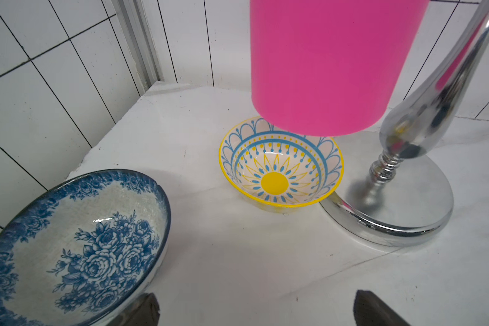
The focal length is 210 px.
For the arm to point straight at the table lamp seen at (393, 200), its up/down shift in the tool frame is 31 mm down.
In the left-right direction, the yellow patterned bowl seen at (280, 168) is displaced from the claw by 42 mm right.
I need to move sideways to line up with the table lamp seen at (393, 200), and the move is 156 mm right.
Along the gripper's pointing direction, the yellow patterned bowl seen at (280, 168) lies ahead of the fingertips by 170 mm.
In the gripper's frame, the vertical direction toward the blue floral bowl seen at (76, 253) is down.
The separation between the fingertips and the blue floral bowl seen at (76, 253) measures 173 mm.
